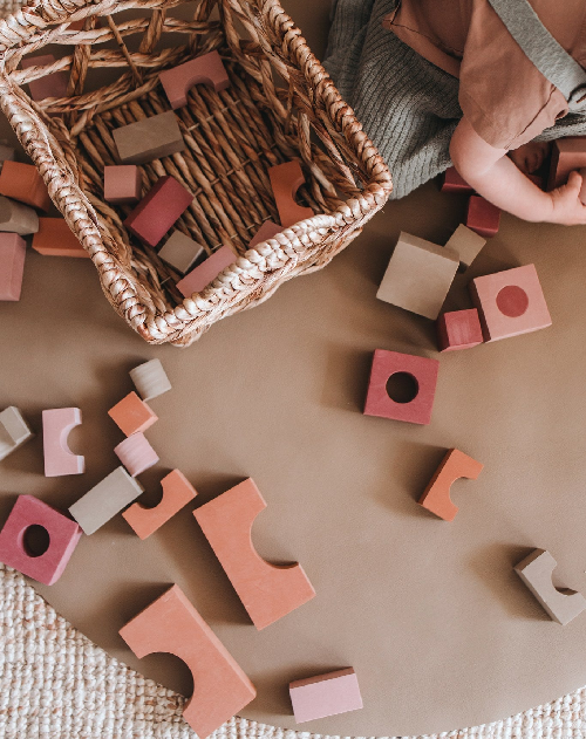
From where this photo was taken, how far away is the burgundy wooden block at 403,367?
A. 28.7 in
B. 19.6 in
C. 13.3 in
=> A
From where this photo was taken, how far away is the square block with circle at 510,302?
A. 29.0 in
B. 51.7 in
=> A
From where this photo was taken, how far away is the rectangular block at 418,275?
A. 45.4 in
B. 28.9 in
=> B
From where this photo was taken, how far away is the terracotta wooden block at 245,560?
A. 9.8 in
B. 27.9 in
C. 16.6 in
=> B
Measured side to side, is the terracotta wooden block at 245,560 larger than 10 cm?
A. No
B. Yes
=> A
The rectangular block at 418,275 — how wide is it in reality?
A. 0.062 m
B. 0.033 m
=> A
